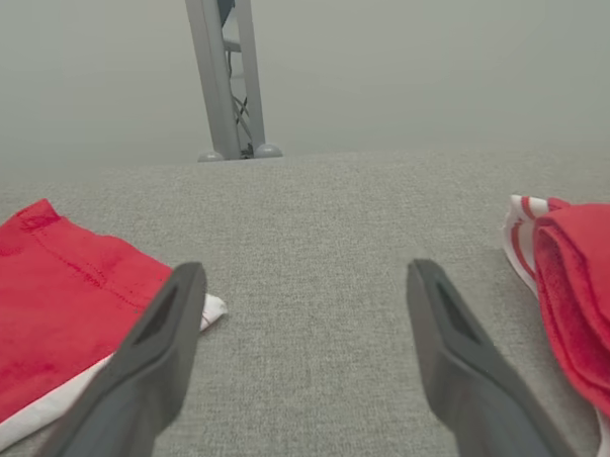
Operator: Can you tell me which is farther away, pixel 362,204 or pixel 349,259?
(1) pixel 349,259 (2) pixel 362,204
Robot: (2) pixel 362,204
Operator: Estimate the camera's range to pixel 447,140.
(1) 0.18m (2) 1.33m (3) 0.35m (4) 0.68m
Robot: (4) 0.68m
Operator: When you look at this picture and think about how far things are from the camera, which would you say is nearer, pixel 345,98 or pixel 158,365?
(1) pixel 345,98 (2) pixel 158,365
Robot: (2) pixel 158,365
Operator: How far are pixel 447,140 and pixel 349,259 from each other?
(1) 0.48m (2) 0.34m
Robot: (1) 0.48m
